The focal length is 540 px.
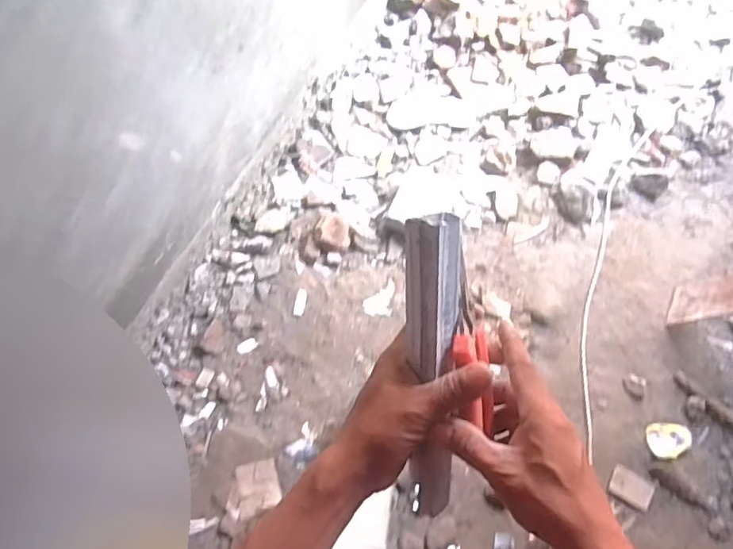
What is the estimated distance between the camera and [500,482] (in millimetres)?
350

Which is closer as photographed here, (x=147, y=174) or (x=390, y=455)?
(x=390, y=455)

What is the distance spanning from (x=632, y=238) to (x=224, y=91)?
1.221 metres

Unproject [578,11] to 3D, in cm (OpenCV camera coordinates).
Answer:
(75.7, -93.8, 192.6)

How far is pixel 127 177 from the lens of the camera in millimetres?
1073

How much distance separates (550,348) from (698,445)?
0.407m

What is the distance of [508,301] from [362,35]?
3.705ft

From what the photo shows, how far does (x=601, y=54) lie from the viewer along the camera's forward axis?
6.125ft

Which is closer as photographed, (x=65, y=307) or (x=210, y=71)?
(x=65, y=307)

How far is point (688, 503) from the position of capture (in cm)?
126.8

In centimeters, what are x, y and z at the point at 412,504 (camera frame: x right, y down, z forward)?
(11.4, 56.5, 132.5)

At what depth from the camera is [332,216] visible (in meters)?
1.628

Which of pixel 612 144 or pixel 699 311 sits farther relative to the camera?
pixel 612 144

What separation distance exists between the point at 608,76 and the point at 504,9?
0.443m

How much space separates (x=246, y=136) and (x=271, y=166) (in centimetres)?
23.9

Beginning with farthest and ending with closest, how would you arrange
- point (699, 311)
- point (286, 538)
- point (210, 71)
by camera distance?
point (699, 311) > point (210, 71) > point (286, 538)

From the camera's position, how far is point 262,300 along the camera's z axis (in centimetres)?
153.1

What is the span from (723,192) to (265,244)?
142.6cm

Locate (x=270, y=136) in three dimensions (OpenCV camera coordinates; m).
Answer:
(-0.285, -0.408, 1.599)

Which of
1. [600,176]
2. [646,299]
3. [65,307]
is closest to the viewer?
[65,307]

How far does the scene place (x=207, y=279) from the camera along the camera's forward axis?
5.013ft

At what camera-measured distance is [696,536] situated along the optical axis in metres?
1.245

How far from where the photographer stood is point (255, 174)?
1607 mm
